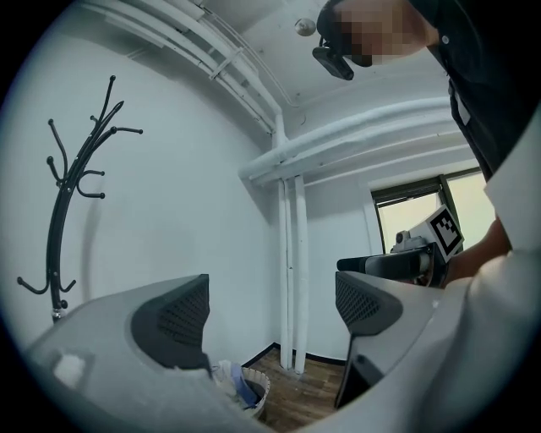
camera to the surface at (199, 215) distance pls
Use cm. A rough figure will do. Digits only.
88
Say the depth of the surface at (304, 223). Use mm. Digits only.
1127
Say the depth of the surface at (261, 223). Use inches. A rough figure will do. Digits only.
58
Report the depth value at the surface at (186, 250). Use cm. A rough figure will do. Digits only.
74
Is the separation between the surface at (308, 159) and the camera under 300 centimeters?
yes
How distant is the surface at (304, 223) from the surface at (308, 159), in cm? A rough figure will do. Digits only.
59
